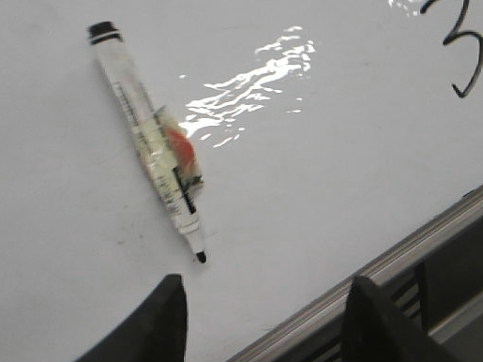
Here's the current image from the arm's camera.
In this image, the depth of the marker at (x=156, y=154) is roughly 24 cm.
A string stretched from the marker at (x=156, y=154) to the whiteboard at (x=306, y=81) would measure 10 cm.
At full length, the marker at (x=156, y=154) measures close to 14 cm.
